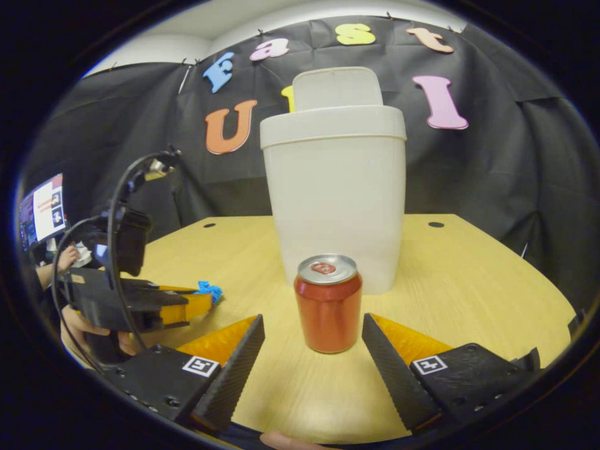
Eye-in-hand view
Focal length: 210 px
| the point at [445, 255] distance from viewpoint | 33 cm. |
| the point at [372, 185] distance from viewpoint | 22 cm. |
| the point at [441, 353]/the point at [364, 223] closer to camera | The point at [441, 353]. |
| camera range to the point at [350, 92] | 33 cm. |
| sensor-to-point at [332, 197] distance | 24 cm. |
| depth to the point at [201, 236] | 65 cm. |
